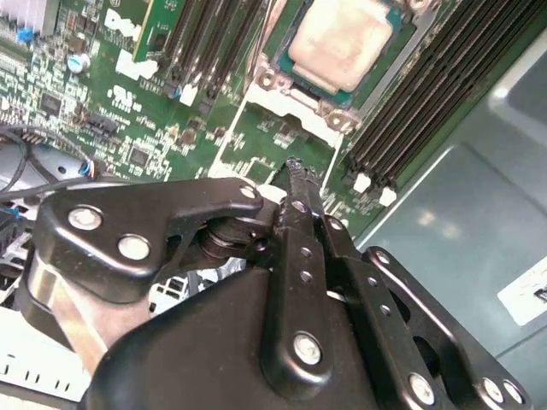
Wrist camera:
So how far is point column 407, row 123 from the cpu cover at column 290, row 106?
about 7 cm

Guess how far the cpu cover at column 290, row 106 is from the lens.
about 19 cm

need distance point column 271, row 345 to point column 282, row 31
about 16 cm

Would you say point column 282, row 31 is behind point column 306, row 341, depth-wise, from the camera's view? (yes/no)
yes

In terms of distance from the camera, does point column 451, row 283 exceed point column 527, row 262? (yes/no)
yes

